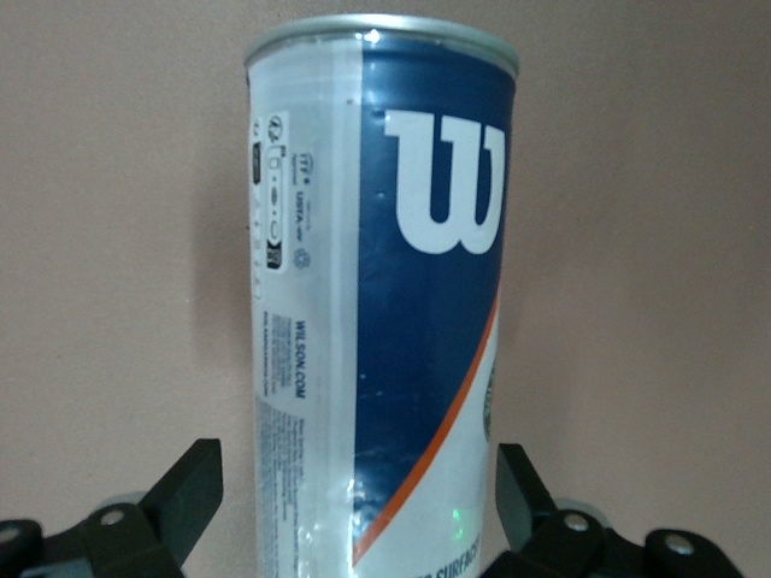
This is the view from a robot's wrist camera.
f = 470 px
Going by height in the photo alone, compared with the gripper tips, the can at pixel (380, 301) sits higher.
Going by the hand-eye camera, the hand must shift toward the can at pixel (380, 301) up.
